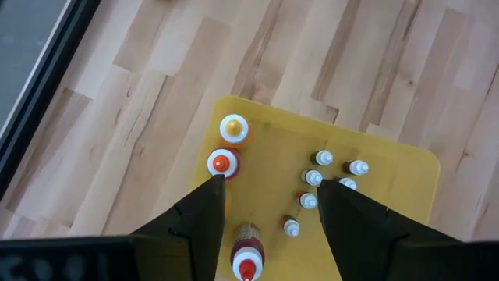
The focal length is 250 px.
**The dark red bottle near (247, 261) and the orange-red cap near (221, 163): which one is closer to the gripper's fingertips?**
orange-red cap

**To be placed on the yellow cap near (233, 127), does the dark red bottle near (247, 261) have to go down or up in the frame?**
up

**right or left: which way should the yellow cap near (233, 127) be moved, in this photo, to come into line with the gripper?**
right

